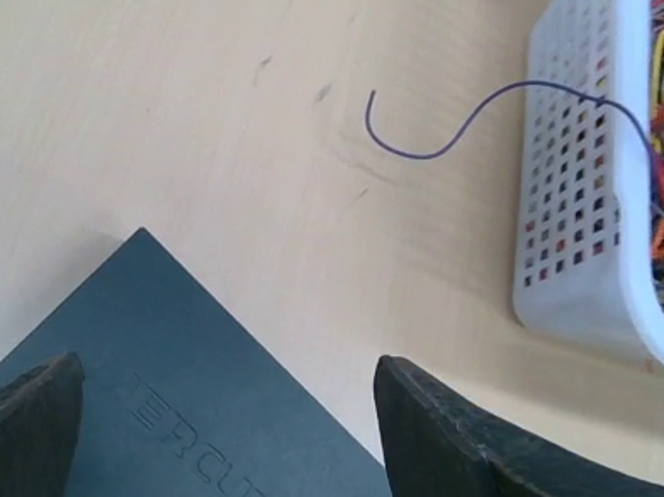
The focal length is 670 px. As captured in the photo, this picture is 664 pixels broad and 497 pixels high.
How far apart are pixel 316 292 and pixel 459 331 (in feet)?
0.27

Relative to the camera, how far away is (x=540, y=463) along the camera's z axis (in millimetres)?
86

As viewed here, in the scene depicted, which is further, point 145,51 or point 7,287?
point 145,51

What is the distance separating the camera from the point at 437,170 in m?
0.36

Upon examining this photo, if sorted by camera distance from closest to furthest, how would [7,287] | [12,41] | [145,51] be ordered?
[7,287] → [12,41] → [145,51]

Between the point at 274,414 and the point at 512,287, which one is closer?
the point at 274,414

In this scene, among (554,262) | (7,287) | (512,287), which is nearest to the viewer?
(7,287)

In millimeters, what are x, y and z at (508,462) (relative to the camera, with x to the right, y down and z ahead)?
(23, 28, 87)

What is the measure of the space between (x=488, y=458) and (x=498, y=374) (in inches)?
10.78

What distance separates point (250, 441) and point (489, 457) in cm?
17.2

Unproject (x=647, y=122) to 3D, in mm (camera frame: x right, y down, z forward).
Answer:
(124, -49, 283)

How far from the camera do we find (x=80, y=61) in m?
0.28

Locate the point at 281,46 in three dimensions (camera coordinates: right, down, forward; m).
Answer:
(-0.026, -0.099, 0.334)

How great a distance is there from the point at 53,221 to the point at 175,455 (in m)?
0.10

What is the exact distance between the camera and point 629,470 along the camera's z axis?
1.252ft

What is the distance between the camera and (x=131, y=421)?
0.741 feet

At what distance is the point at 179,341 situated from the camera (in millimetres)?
242

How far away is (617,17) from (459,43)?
109mm

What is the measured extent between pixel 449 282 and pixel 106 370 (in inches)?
7.41

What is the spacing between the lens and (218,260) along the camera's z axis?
0.947 feet

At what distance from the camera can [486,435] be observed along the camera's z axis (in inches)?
3.83

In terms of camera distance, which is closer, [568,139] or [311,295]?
[311,295]

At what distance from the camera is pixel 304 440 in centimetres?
25.8
